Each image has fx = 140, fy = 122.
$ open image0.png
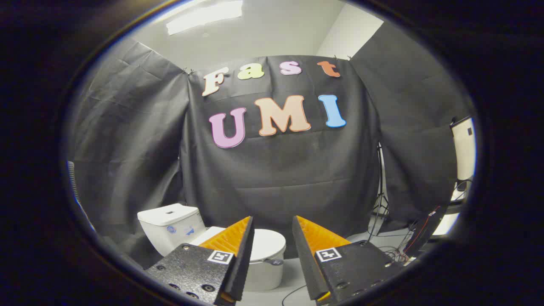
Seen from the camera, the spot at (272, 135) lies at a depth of 86.1 cm.
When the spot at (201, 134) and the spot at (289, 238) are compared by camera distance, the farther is the spot at (201, 134).
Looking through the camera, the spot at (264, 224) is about 80.1 cm away.
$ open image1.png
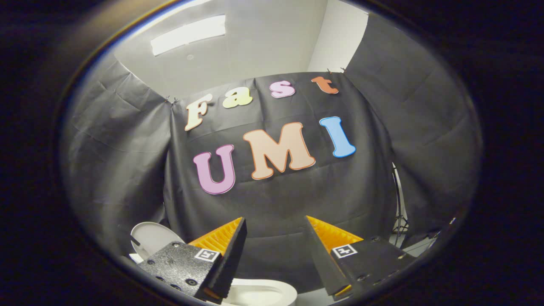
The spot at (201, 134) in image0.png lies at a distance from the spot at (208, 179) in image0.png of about 38.0 cm.
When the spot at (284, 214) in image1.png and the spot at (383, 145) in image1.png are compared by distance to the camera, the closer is the spot at (284, 214) in image1.png.
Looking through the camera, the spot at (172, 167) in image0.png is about 80.0 cm away.
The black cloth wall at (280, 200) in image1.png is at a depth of 63.1 cm.
